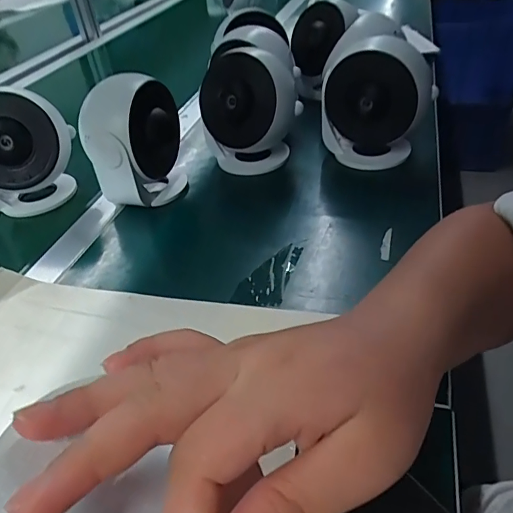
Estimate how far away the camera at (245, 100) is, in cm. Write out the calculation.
Edges: (250, 24), (250, 175)
Actual span ≈ 19.6 cm
Span in the image = 175 − 24 = 151 px
Focal length ≈ 450 px
Distance = focal length × actual span ÷ span in the image = 450 × 19.6 ÷ 151 = 58.4 cm
